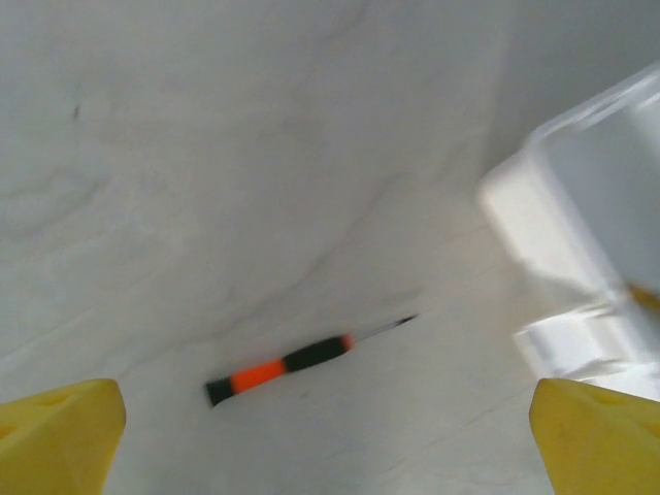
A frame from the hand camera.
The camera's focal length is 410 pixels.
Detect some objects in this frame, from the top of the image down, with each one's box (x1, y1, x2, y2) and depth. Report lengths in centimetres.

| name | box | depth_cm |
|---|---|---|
| white plastic bin | [481, 66, 660, 399] | 32.0 |
| orange and black screwdriver | [205, 315, 417, 406] | 26.4 |

